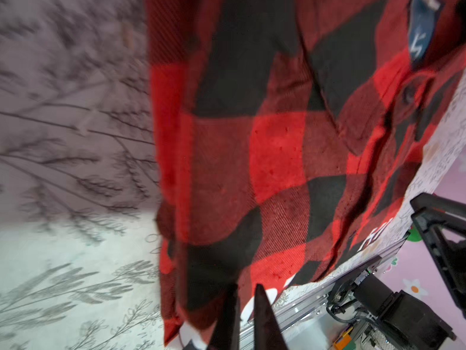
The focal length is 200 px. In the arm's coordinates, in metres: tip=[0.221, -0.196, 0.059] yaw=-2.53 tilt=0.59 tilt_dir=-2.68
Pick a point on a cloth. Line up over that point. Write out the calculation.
Cloth: at (298, 111)
Spot straight below the gripper: (203, 225)
Error right in the image: about 0.035 m
Error up in the image: about 0.072 m
Image right, in the arm's axes = (cos(yaw), sin(yaw)) = (cos(-2.53), sin(-2.53)) = (-0.819, -0.574)
Image up, in the arm's axes = (-sin(yaw), cos(yaw)) = (0.574, -0.819)
Move = error right * image right + error up * image up = 0.035 * (-0.819, -0.574) + 0.072 * (0.574, -0.819) = (0.013, -0.079) m
Target = tip + move = (0.221, -0.196) + (0.013, -0.079) = (0.234, -0.275) m
Length of the move = sqrt(0.013^2 + (-0.079)^2) = 0.080 m
Already lined up (within 0.02 m)? 0.080 >= 0.02, so no
